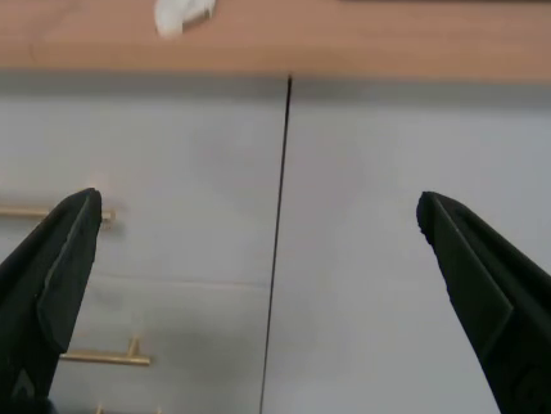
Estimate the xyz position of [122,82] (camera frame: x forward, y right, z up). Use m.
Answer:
(0.269, -0.101, 0.082)

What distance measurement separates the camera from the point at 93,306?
0.447 meters

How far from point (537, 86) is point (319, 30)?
0.489 ft

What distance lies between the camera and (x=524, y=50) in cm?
26.7

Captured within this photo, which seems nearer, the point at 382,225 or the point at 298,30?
the point at 298,30

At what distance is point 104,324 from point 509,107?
447 millimetres

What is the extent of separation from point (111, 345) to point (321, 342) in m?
0.264

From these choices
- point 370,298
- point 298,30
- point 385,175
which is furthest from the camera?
point 370,298

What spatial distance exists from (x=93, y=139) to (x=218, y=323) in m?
0.270

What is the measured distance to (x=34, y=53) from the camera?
236 mm

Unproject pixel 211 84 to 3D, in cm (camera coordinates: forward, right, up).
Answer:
(27.5, -4.3, 8.1)

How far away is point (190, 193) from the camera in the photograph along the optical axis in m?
0.342

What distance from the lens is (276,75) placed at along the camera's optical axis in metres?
0.274

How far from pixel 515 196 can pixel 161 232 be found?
30.0 centimetres

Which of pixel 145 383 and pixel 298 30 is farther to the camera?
pixel 145 383

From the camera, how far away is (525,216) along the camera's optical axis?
0.381 metres

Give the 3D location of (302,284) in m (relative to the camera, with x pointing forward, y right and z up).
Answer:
(0.439, 0.026, -0.081)

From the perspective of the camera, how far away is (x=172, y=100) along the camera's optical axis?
0.282m

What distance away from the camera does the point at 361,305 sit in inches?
18.54

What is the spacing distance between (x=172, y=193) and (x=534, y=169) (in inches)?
11.13

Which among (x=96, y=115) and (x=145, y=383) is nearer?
(x=96, y=115)

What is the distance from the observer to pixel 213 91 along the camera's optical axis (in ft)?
0.917

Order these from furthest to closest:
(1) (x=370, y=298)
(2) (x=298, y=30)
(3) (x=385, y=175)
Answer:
(1) (x=370, y=298) → (3) (x=385, y=175) → (2) (x=298, y=30)
